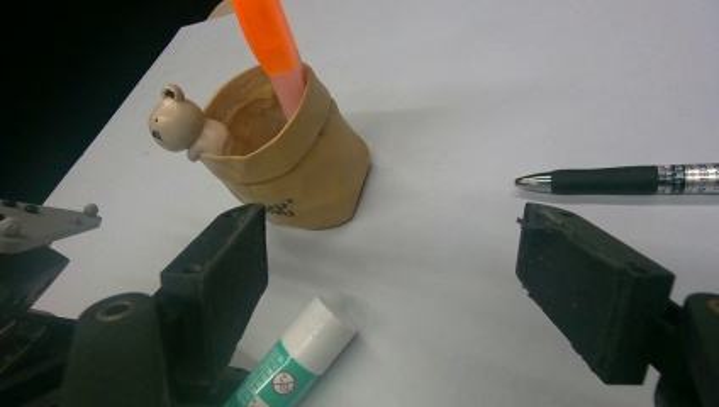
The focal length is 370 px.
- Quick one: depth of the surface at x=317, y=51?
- 0.34 m
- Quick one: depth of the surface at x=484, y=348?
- 0.15 m
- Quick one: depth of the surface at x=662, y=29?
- 0.19 m
